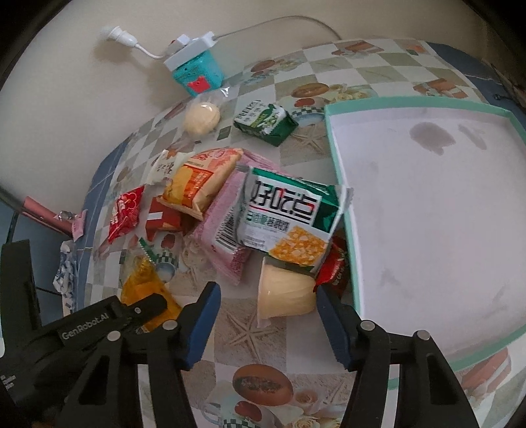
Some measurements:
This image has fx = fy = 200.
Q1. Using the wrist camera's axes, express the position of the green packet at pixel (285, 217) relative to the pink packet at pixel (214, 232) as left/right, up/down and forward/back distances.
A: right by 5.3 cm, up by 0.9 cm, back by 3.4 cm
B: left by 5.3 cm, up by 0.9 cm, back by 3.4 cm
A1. A

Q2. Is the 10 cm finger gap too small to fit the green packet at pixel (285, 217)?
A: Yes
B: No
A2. B

